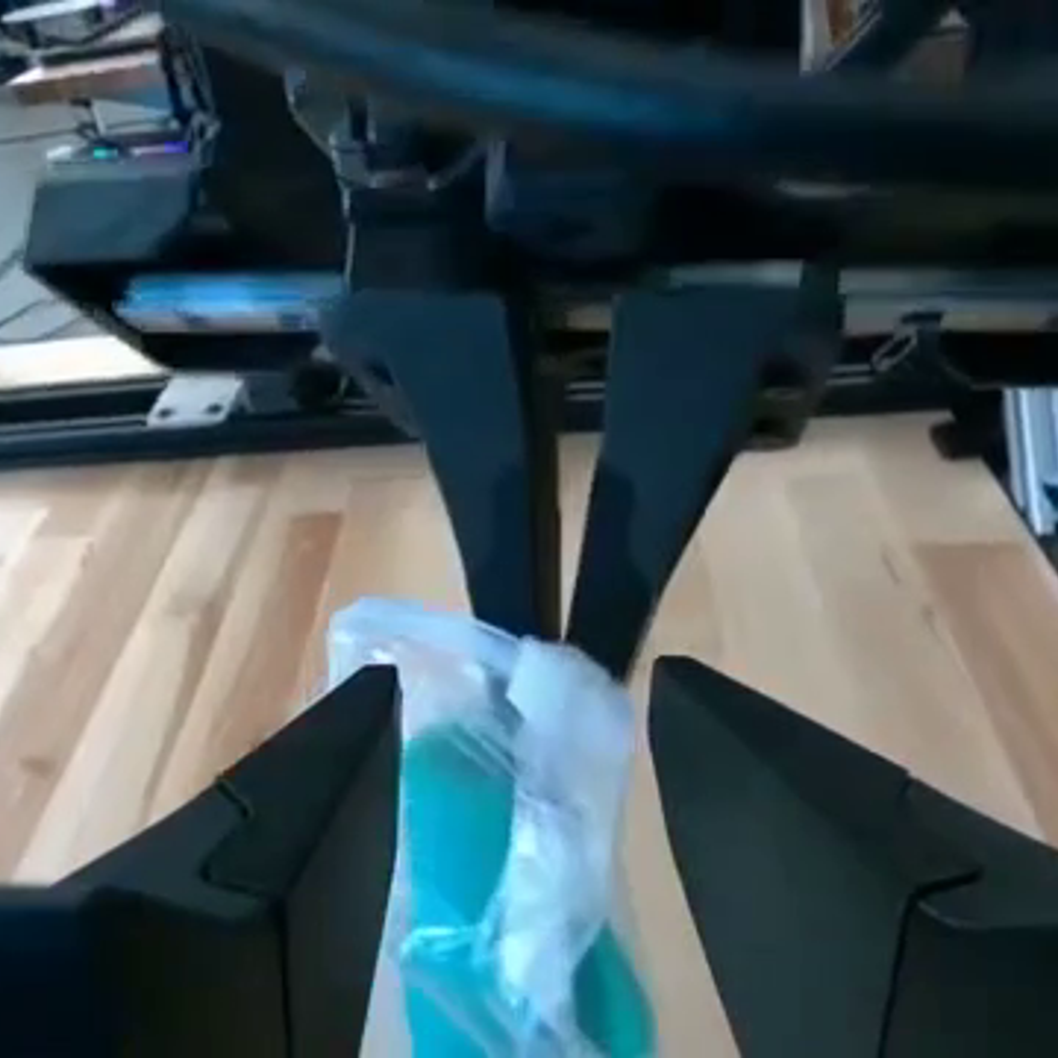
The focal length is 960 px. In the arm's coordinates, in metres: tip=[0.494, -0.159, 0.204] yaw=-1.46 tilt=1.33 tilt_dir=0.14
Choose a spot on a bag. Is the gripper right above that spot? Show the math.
Bag: at (524, 762)
Going straight down, the gripper lands: below the picture
Error right in the picture ~ -0.001 m
Error up in the picture ~ 0.012 m
Picture right, in the arm's axes = (cos(yaw), sin(yaw)) = (cos(-1.46), sin(-1.46)) = (0.111, -0.994)
Picture up, in the arm's axes = (-sin(yaw), cos(yaw)) = (0.994, 0.111)
Move = error right * picture right + error up * picture up = -0.001 * (0.111, -0.994) + 0.012 * (0.994, 0.111) = (0.012, 0.002) m
Goal = tip + move = (0.494, -0.159) + (0.012, 0.002) = (0.506, -0.157) m
Distance to move = sqrt(0.012**2 + 0.002**2) = 0.012 m
Lined up (within 0.02 m)? 0.012 < 0.02, so yes
